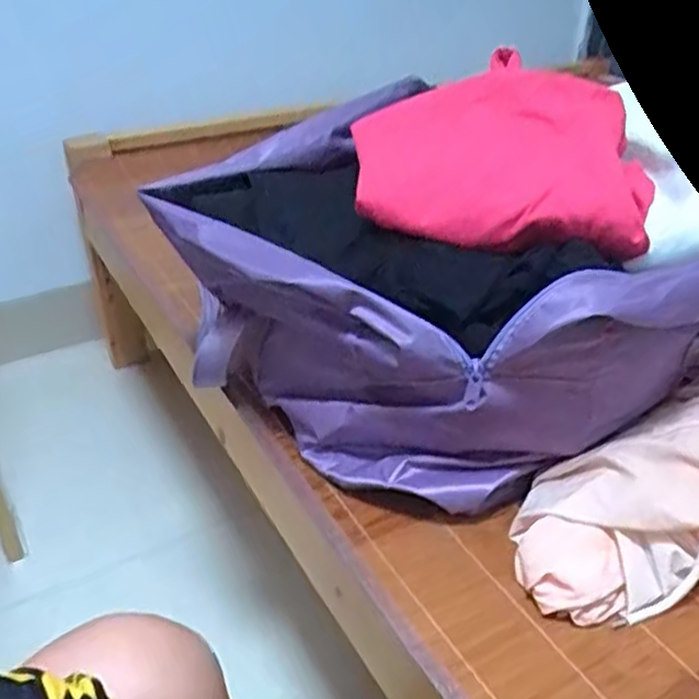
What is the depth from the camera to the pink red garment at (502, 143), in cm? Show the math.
Edge pixels: (355, 152), (652, 180)
Real span across the line of sight ≈ 24.3 cm
Apparent span = √((652 − 355)² + (180 − 152)²) = 298 px
Focal length ≈ 740 px
Depth = focal length × real span ÷ apparent span = 740 × 24.3 ÷ 298 = 60.3 cm
